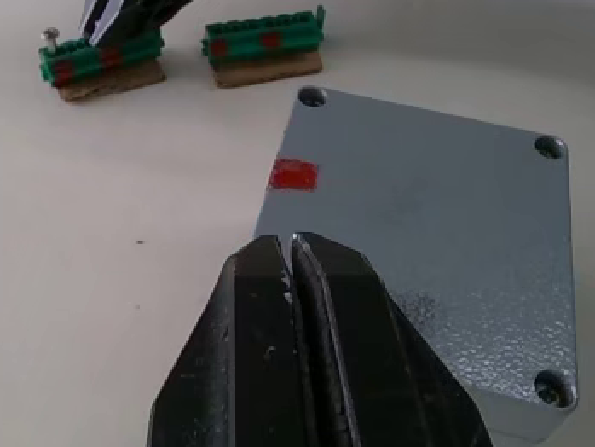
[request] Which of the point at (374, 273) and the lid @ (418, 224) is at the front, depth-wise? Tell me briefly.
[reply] The point at (374, 273) is nearer the lens.
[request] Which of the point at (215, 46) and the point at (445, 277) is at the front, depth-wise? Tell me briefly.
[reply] The point at (445, 277) is nearer the lens.
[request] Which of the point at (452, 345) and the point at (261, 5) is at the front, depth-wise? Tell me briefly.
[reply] The point at (452, 345) is nearer the lens.
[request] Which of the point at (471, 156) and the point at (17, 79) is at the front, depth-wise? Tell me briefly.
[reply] The point at (471, 156) is nearer the lens.
